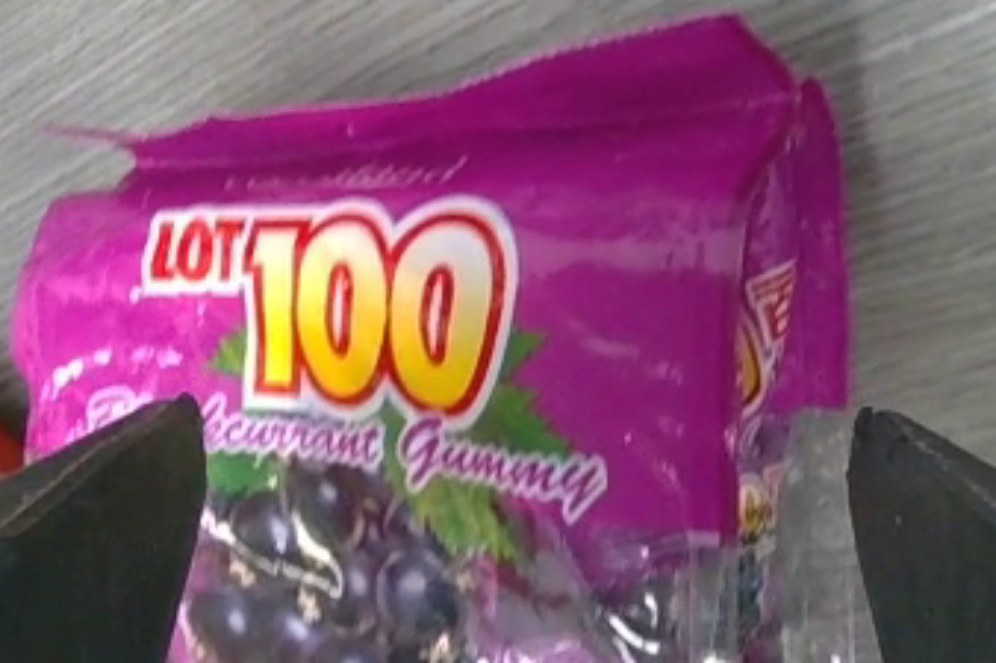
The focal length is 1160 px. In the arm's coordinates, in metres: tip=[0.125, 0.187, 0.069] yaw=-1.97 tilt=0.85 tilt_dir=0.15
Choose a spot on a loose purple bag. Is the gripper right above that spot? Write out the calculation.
Loose purple bag: at (452, 576)
Where the gripper would land: (519, 447)
Gap right in the picture ≈ -0.011 m
Gap up in the picture ≈ -0.020 m
Picture right, in the arm's axes = (cos(yaw), sin(yaw)) = (cos(-1.97), sin(-1.97)) = (-0.389, -0.921)
Picture up, in the arm's axes = (-sin(yaw), cos(yaw)) = (0.921, -0.389)
Move = gap right · picture right + gap up · picture up = -0.011 · (-0.389, -0.921) + (-0.020) · (0.921, -0.389) = (-0.014, 0.018) m
New position = tip + move = (0.125, 0.187) + (-0.014, 0.018) = (0.111, 0.205) m
Length of the move = √((-0.014)² + 0.018²) = 0.023 m
Lined up (within 0.02 m)? 0.023 ≥ 0.02, so no
